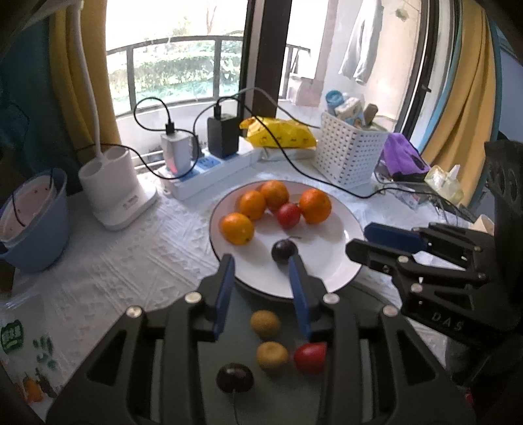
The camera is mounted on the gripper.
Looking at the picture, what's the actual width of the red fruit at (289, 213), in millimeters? It measures about 29mm.
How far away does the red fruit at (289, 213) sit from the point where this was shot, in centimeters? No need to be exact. About 23cm from the camera.
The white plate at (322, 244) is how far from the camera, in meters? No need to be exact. That's 0.23m.
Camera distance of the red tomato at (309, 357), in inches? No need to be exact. Approximately 5in.
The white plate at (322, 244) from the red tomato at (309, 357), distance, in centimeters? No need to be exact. About 14cm.
